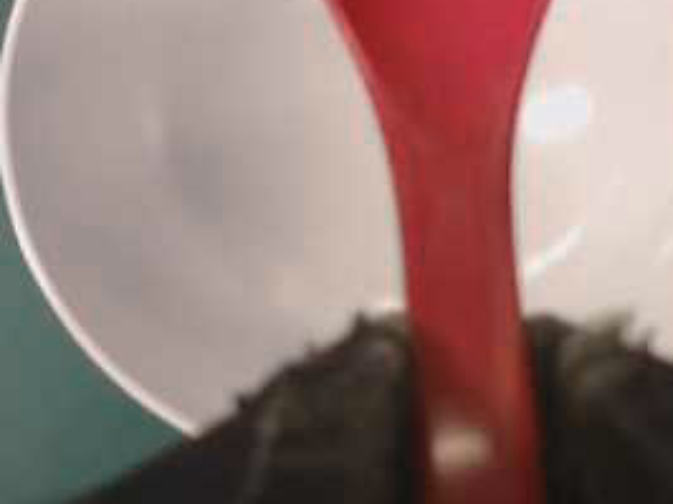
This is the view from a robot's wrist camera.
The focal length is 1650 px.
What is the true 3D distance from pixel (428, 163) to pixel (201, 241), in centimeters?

19.5 centimeters or so.

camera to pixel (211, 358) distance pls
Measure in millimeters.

319 millimeters.

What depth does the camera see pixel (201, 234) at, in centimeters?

About 34.9 centimeters from the camera.

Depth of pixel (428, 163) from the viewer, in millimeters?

Pixel (428, 163) sits about 156 millimeters away.

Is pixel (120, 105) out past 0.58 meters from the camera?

No

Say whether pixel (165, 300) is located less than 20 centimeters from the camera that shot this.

No

